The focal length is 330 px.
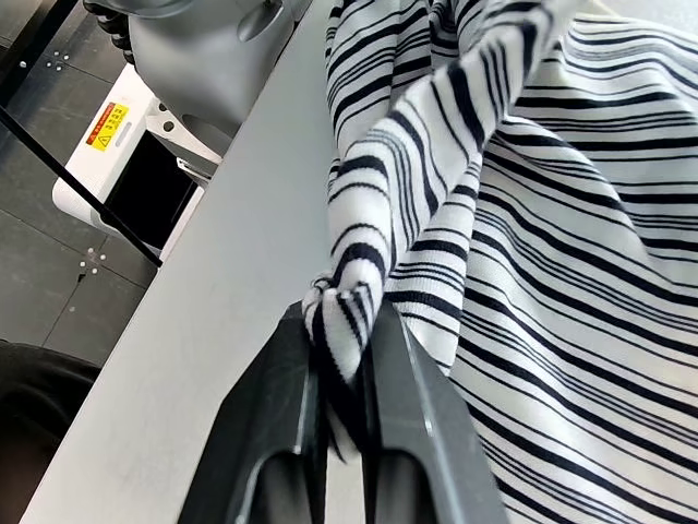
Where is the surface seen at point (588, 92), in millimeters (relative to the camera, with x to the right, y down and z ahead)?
(85, -67, 117)

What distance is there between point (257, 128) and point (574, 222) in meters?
0.135

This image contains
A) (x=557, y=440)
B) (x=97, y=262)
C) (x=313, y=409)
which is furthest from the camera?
(x=97, y=262)

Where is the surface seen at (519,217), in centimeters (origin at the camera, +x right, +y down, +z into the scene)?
(6.0, -2.2, 11.6)

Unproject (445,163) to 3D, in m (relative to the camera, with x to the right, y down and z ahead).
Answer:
(0.025, -0.030, 0.085)

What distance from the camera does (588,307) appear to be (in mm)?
113

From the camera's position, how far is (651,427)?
109 mm

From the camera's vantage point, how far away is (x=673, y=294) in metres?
0.114

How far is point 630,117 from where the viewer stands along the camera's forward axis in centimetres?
11.5

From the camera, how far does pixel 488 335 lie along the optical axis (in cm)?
11.1

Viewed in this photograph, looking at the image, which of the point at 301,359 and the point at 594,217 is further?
the point at 594,217

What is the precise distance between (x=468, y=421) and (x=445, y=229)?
0.059 metres

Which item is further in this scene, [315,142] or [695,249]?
[315,142]

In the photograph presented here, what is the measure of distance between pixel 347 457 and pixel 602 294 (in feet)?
0.338

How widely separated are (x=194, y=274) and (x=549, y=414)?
146mm

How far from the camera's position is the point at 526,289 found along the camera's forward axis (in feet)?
0.366

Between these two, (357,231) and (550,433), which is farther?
(550,433)

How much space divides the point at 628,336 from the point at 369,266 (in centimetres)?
10.7

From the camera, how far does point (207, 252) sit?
14.8 cm

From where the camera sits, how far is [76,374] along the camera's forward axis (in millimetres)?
450

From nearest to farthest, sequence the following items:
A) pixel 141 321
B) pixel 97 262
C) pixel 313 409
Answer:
pixel 313 409, pixel 141 321, pixel 97 262

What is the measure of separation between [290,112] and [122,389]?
0.142m

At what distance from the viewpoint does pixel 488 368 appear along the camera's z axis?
0.360ft
